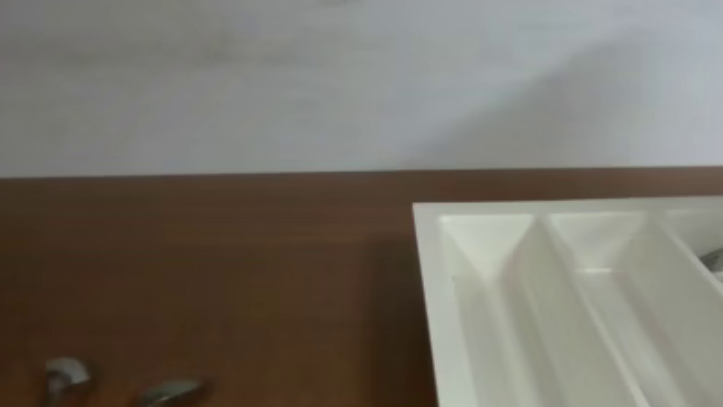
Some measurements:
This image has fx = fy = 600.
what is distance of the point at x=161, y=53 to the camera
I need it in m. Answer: Around 0.585 m.
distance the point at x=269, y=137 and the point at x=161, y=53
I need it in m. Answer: 0.126 m
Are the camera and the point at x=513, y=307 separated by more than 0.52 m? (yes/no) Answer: no
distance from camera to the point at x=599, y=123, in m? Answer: Maybe 0.596 m.
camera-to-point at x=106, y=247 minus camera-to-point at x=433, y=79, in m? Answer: -0.083 m, approximately.
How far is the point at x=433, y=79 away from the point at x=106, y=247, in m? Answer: I'd say 0.333 m.
